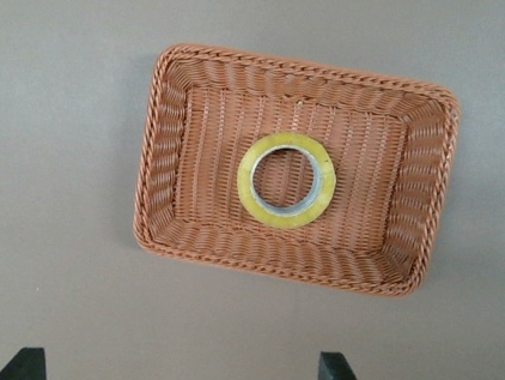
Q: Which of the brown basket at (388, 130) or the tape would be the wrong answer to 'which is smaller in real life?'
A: the brown basket
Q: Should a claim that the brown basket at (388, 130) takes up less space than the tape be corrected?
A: yes
